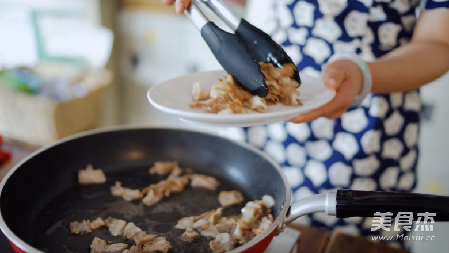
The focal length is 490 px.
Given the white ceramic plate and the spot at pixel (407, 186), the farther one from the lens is the spot at pixel (407, 186).
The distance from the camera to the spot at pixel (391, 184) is 69.6 cm.
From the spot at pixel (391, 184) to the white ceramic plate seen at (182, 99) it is 36.1 cm.
